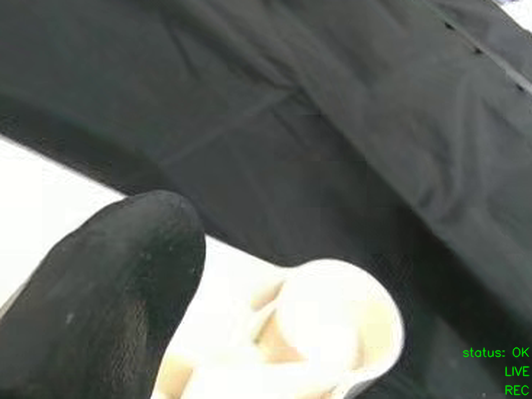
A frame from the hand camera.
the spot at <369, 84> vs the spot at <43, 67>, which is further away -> The spot at <369, 84>
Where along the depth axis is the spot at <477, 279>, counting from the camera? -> Roughly 0.301 m
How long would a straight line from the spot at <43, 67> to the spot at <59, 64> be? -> Roughly 0.009 m
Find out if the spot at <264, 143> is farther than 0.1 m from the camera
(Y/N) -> Y
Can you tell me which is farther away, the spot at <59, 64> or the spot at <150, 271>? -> The spot at <59, 64>
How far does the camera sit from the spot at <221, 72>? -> Roughly 0.346 m
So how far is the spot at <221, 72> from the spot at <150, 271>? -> Roughly 0.280 m
